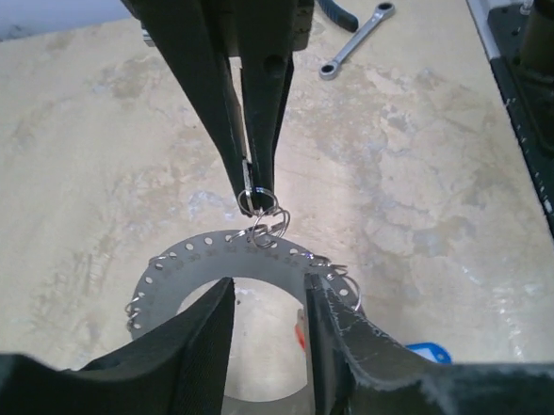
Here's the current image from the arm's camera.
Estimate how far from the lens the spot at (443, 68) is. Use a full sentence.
From where the picture was taken, the spot at (443, 68) is about 40.1 cm away.

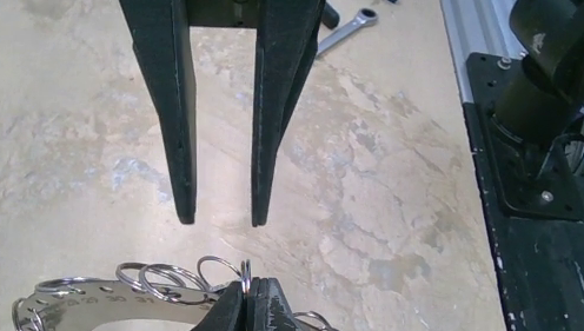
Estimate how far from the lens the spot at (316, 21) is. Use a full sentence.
From where the picture was taken, the spot at (316, 21) is about 15.5 cm away.

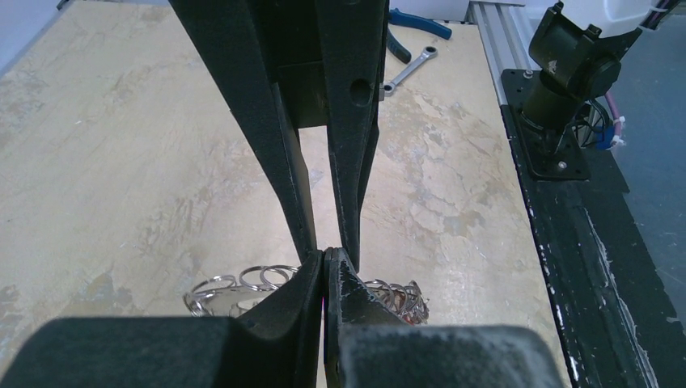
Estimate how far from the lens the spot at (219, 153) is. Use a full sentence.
From where the picture was taken, the spot at (219, 153) is about 42.4 cm away.

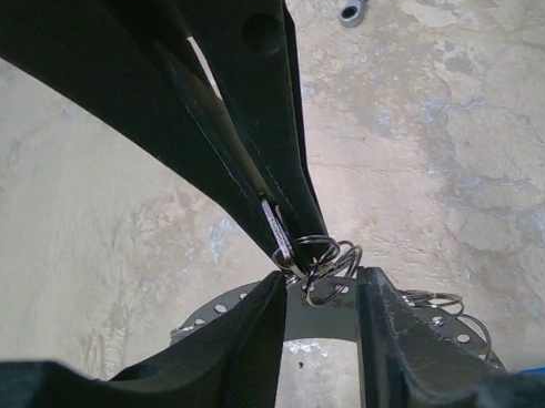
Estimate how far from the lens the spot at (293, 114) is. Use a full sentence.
From where the picture was taken, the spot at (293, 114) is about 10.8 cm away.

